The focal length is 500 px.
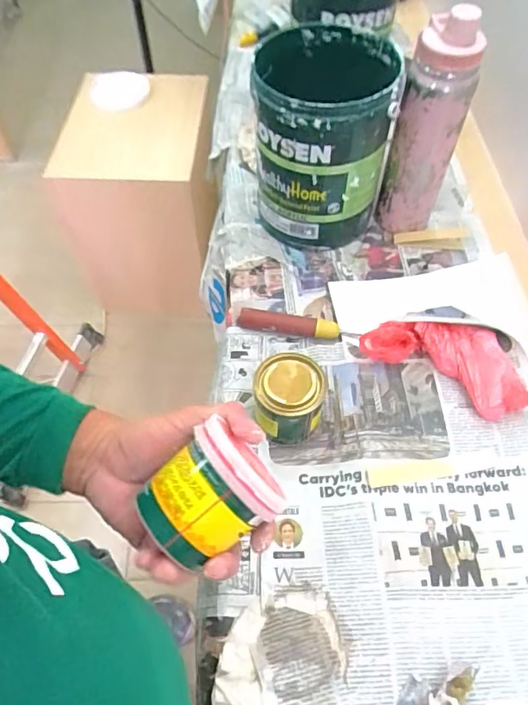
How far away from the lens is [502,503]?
506 mm

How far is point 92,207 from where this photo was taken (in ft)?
5.857

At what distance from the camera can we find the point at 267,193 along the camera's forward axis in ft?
2.192

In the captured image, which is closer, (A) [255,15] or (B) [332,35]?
(B) [332,35]

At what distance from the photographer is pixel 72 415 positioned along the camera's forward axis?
14.68 inches

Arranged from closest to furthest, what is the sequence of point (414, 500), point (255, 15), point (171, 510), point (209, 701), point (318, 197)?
point (171, 510), point (209, 701), point (414, 500), point (318, 197), point (255, 15)

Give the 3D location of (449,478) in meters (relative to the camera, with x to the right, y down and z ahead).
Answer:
(0.191, 0.131, 0.519)

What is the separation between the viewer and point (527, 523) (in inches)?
19.50

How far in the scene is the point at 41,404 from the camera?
0.366 m

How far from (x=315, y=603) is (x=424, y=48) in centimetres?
58.7

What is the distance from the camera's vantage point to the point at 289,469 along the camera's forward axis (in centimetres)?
52.9

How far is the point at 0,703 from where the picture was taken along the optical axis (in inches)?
7.39

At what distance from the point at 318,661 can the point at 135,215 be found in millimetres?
1542

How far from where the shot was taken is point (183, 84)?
147.3cm

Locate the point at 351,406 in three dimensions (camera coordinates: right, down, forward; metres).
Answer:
(0.097, 0.060, 0.559)

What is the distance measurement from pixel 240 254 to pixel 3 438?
1.416 ft

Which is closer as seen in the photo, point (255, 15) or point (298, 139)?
point (298, 139)

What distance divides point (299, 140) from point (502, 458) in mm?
411

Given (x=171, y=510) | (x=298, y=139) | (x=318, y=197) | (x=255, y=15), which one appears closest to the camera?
(x=171, y=510)

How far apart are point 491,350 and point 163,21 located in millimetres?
2324

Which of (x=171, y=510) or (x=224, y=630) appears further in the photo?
(x=224, y=630)

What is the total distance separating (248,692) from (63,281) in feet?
6.049

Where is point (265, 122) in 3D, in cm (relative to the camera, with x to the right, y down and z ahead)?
(0.1, -26.2, 57.9)
